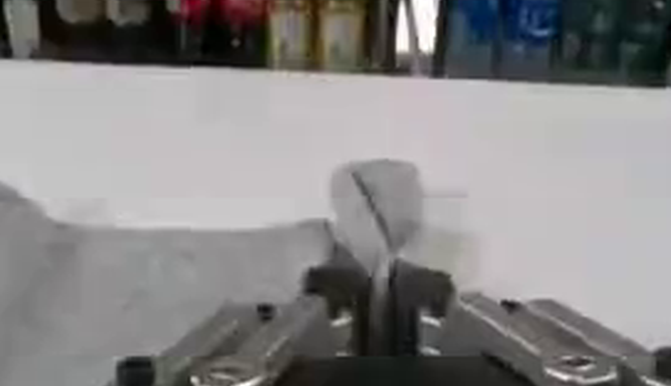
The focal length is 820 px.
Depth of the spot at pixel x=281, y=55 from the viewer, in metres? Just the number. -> 1.071
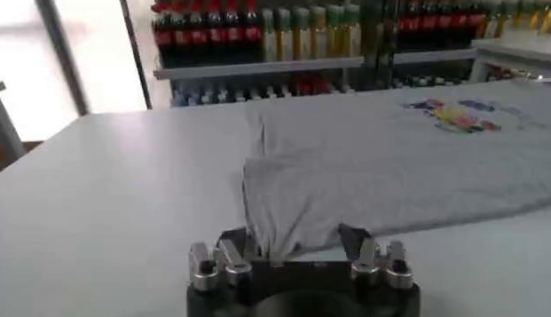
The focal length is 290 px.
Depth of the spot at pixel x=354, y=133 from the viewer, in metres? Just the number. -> 0.395
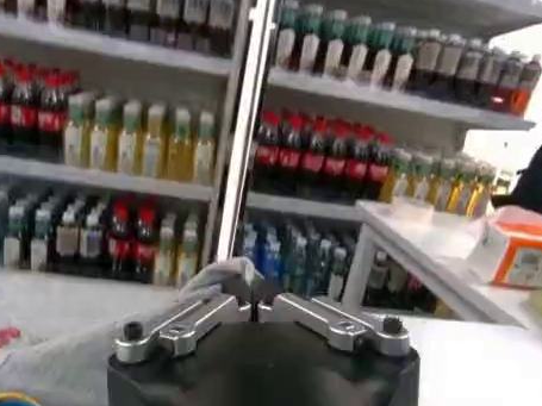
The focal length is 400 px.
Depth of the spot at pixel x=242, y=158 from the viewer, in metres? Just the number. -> 1.016
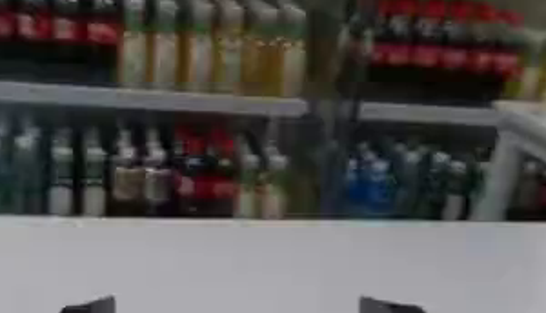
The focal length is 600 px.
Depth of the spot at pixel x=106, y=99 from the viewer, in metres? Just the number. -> 1.258
